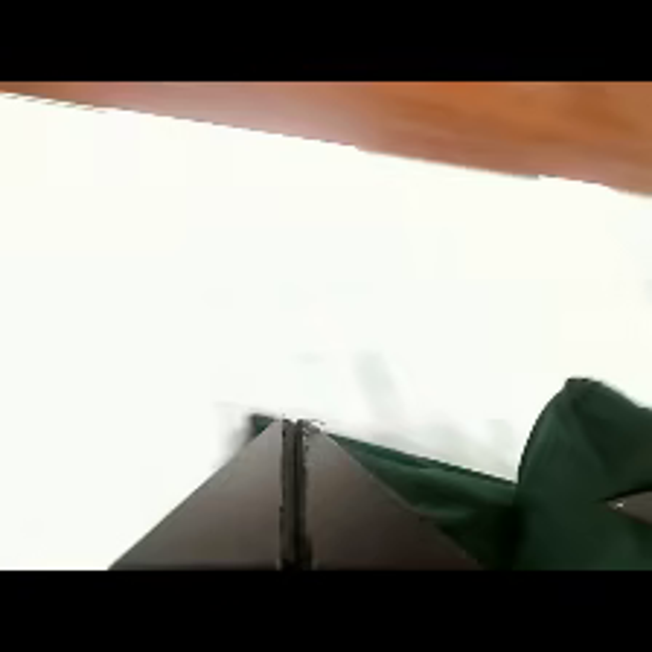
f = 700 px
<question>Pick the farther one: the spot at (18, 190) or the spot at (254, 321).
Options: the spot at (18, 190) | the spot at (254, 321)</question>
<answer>the spot at (254, 321)</answer>
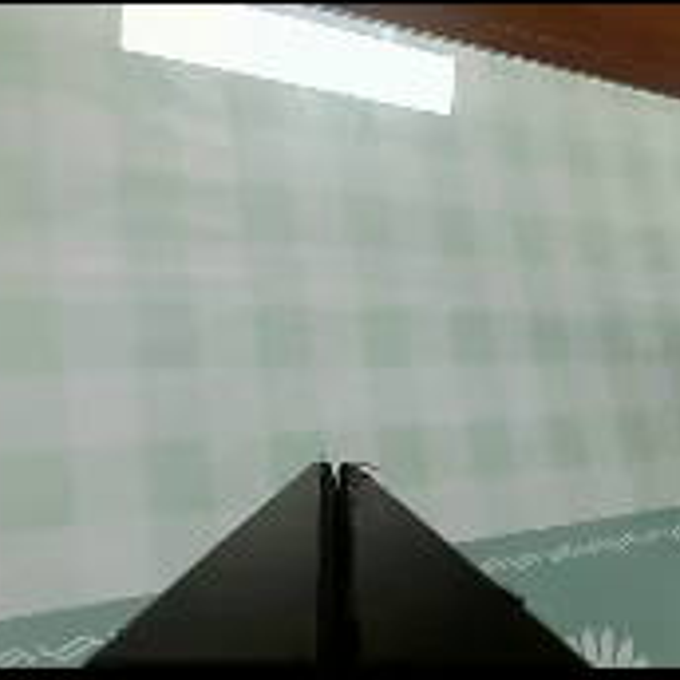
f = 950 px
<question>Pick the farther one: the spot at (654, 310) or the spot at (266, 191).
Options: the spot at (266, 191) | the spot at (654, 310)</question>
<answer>the spot at (654, 310)</answer>
